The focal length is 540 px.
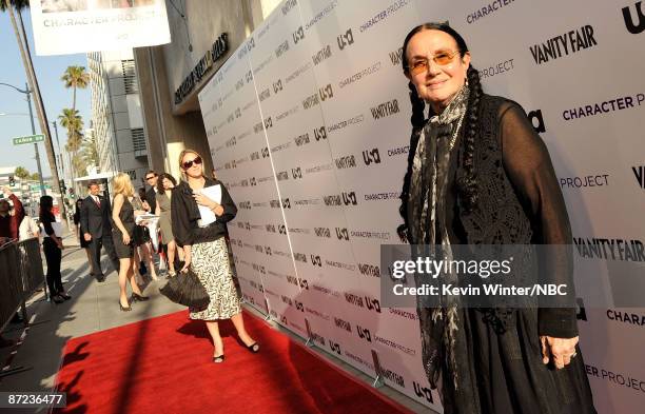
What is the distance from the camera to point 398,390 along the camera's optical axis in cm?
409

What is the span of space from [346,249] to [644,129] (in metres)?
2.76

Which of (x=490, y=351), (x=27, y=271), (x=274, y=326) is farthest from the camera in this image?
(x=27, y=271)

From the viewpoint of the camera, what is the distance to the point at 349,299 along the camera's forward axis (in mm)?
4602

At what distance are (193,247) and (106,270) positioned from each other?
10352 mm

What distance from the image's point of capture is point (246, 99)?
623cm

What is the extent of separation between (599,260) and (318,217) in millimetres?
2863

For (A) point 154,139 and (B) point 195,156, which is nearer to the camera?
(B) point 195,156

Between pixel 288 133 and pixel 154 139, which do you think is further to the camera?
pixel 154 139

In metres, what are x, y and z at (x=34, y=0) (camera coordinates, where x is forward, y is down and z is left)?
(8.33, -3.16, 4.42)

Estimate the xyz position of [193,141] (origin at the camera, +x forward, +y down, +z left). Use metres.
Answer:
(16.00, -1.92, 3.80)

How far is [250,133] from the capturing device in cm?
632

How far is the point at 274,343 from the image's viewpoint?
588 centimetres

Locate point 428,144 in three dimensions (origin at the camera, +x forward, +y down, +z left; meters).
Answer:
(2.12, -0.24, -0.41)

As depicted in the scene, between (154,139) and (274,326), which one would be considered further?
(154,139)

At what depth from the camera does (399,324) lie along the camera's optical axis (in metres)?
3.89

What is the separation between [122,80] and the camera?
34.5 meters

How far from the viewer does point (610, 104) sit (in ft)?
6.89

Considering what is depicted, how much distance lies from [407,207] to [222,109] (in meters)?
5.54

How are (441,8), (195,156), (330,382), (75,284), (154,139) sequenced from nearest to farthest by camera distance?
(441,8)
(330,382)
(195,156)
(75,284)
(154,139)

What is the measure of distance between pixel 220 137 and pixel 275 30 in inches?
124

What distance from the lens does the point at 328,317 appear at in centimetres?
508

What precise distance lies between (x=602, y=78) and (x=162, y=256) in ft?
37.5
